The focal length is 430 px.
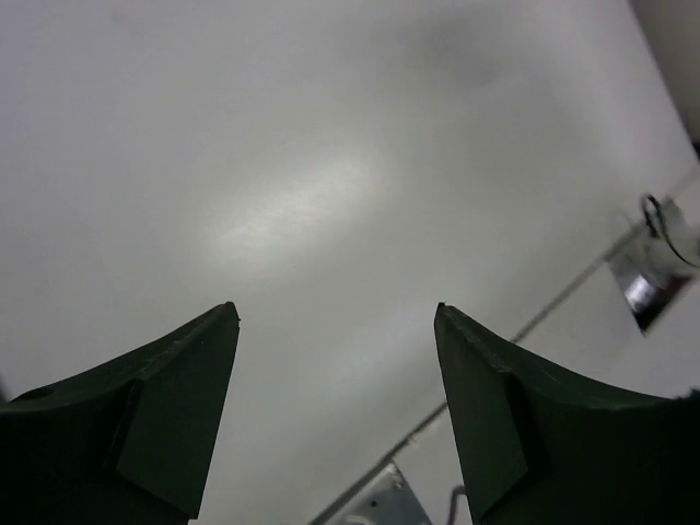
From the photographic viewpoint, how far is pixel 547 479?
6.7 centimetres

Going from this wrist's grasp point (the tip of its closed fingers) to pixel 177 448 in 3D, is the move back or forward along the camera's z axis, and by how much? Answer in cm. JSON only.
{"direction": "back", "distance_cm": 4.8}

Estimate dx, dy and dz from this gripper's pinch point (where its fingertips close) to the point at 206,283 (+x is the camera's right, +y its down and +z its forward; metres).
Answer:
(-0.124, 0.000, 0.228)

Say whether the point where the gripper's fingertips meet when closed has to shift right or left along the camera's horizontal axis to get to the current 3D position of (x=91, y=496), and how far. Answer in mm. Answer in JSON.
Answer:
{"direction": "left", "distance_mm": 36}

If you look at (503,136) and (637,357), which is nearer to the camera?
(503,136)

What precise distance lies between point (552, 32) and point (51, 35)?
0.612m

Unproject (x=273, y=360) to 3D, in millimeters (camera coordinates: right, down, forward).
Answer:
(-74, 90, 395)

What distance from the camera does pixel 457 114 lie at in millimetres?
519

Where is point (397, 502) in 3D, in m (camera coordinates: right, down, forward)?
(0.042, 0.231, 0.411)

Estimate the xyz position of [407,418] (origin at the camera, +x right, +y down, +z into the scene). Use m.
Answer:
(0.055, 0.161, 0.444)

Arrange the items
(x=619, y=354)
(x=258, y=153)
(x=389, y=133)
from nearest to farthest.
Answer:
1. (x=258, y=153)
2. (x=389, y=133)
3. (x=619, y=354)

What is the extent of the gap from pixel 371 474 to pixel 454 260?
243mm

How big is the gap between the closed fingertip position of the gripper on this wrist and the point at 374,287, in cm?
29.8

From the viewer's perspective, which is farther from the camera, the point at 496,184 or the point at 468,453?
the point at 496,184

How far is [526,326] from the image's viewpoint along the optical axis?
1.724 ft

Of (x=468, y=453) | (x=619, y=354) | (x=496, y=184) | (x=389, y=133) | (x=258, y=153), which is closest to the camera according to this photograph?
(x=468, y=453)

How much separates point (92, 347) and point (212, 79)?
259 mm

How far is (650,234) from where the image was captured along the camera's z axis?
635 millimetres

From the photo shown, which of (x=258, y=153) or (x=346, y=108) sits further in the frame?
(x=346, y=108)

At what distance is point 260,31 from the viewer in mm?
426

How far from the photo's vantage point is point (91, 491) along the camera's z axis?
69 mm

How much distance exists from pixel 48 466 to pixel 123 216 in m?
0.340

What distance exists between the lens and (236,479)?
0.370 metres

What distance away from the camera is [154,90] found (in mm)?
378

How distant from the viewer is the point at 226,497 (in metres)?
0.365

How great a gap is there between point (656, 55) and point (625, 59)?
128 millimetres

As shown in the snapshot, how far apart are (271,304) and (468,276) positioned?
23.2 centimetres
